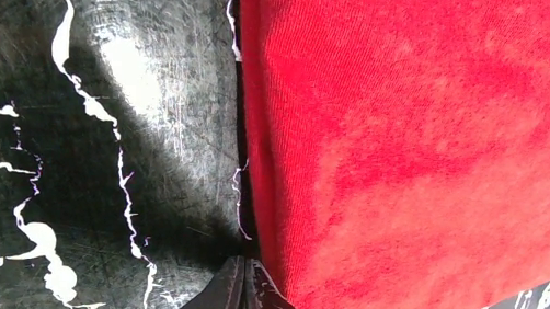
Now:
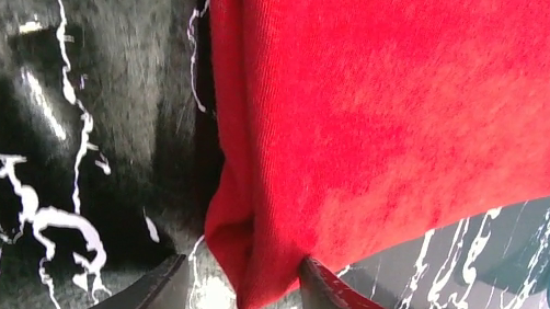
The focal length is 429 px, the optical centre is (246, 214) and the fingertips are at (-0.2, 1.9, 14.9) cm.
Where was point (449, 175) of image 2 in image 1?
[500, 263]
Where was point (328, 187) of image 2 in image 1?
[367, 303]
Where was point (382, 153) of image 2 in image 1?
[423, 261]
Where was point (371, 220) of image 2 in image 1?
out of view
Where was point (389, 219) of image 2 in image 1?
out of view
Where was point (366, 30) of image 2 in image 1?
[398, 172]
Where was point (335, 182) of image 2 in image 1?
[374, 297]
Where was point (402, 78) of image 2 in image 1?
[439, 200]
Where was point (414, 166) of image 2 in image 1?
[459, 262]
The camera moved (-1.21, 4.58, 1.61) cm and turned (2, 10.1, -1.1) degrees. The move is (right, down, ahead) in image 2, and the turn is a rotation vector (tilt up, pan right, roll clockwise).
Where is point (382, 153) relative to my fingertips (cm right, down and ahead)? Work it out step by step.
Same point in image 1: (423, 261)
Lens distortion: small
With the camera's turn undone = (423, 261) rotated by (-2, -10.1, 1.1) degrees = (339, 276)
Parallax in y = 276 - 153 = 123 px
Pixels from centre = 276 - 214 = 62 px
Depth = (focal length * move down - pixels from centre * move ahead) / parallax = (429 * 4.58 - 62 * 1.61) / 123 = (1964.82 - 99.82) / 123 = 1865 / 123 = 15.2 cm
Right of the camera = (x - centre x) * depth / focal length = (382 - 246) * 15.2 / 429 = 4.8 cm
Down from the camera = (y - centre y) * depth / focal length = (153 - 214) * 15.2 / 429 = -2.2 cm
Offset = (right, down, depth) - fingertips = (4.8, -2.2, 15.2) - (-0.2, 1.9, 14.9) = (5.0, -4.1, 0.3) cm
Between the fingers? no
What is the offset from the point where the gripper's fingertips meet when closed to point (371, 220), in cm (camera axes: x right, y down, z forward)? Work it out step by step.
Same point in image 1: out of view, so can't triangulate
Depth ≈ 17.2 cm
Right of the camera = (x - centre x) * depth / focal length = (371 - 246) * 17.2 / 429 = 5.0 cm
Down from the camera = (y - centre y) * depth / focal length = (220 - 214) * 17.2 / 429 = 0.2 cm
Offset = (right, down, depth) - fingertips = (5.0, 0.2, 17.2) - (-0.2, 1.9, 14.9) = (5.2, -1.7, 2.3) cm
Between the fingers? no
